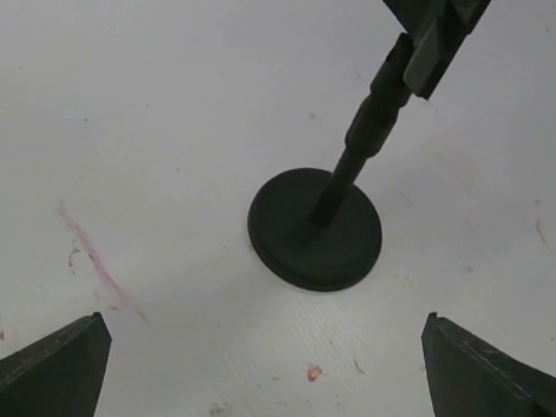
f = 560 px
whats closer to the camera point (208, 17) or point (364, 254)
Answer:
point (364, 254)
farther from camera: point (77, 158) or point (341, 23)?
Answer:
point (341, 23)
depth from camera for point (462, 107)
Answer:
588 millimeters
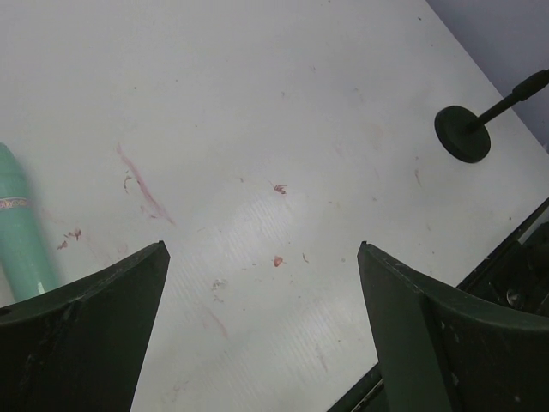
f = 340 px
whats closer to the camera point (41, 300) or point (124, 269)
Answer:
point (41, 300)
farther from camera: point (13, 239) or point (486, 86)?
Answer:
point (486, 86)
depth from camera for point (456, 89)
Answer:
636 millimeters
